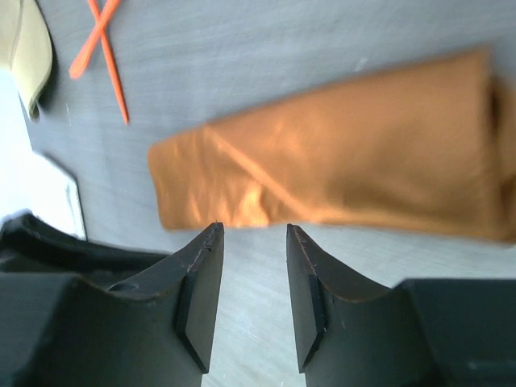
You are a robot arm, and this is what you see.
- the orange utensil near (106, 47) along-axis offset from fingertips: 24.2 cm.
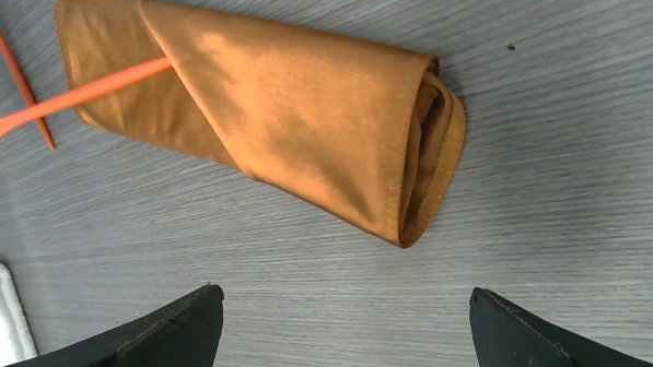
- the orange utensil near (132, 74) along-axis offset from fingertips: 16.3 cm.
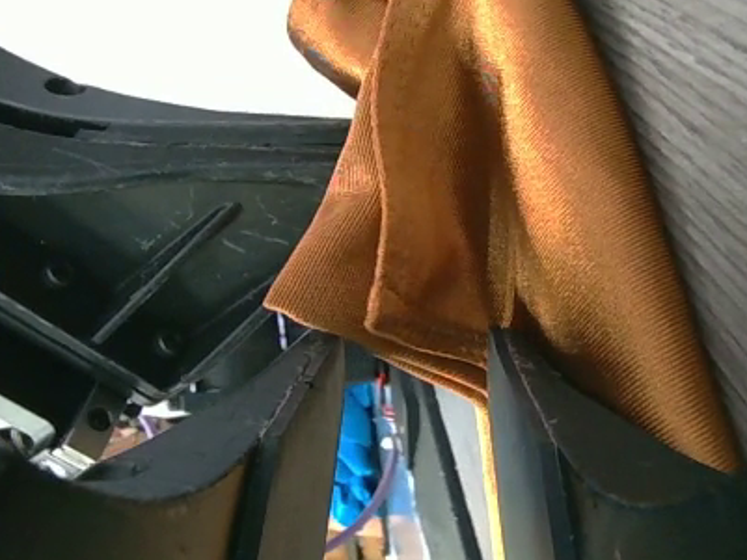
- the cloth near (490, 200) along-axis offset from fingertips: 1.3 cm.
